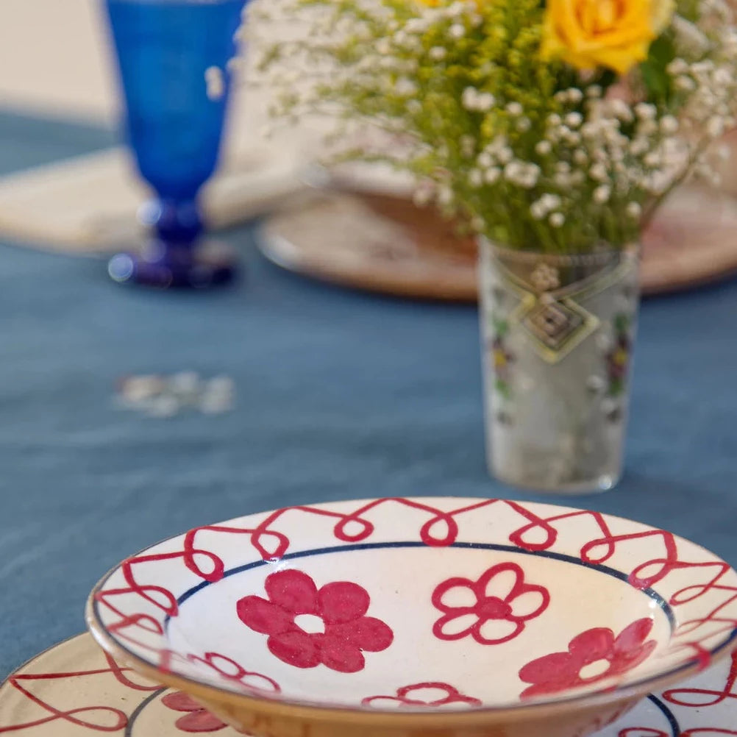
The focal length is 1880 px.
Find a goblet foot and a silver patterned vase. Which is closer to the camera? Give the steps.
Goblet foot: at (175, 267), depth ≈ 101.3 cm
Silver patterned vase: at (557, 364), depth ≈ 73.9 cm
Comparison: 73.9 < 101.3
Closer to the camera: silver patterned vase
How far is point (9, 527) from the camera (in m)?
0.72
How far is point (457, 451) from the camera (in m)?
0.79
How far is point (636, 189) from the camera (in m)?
0.71
